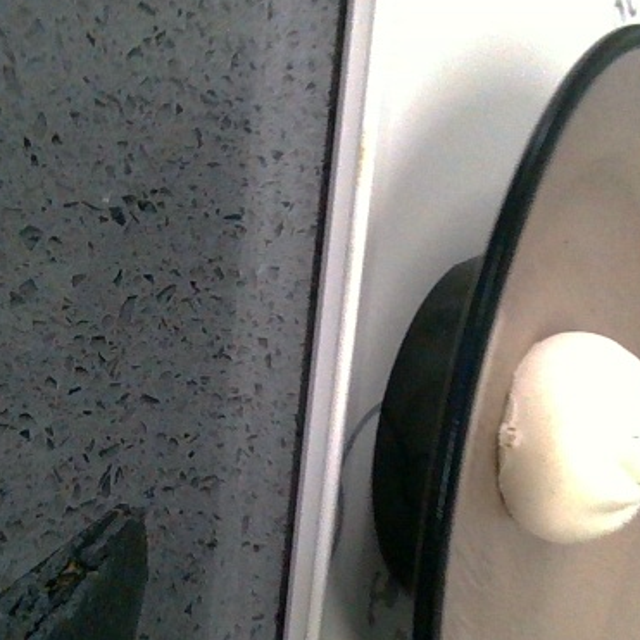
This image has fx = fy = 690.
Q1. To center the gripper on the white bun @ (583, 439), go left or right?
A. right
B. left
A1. A. right

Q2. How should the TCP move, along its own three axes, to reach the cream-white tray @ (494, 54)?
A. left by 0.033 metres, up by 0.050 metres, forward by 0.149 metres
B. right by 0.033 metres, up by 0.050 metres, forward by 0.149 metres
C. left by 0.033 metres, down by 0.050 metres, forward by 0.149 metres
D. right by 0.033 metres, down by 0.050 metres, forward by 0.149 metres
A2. B. right by 0.033 metres, up by 0.050 metres, forward by 0.149 metres

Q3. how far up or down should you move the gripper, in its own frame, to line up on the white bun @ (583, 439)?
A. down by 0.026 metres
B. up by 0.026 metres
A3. A. down by 0.026 metres

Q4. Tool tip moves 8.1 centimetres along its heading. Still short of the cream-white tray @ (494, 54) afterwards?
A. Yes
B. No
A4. A. Yes

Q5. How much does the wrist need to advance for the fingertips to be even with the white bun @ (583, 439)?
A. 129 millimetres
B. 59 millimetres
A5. B. 59 millimetres

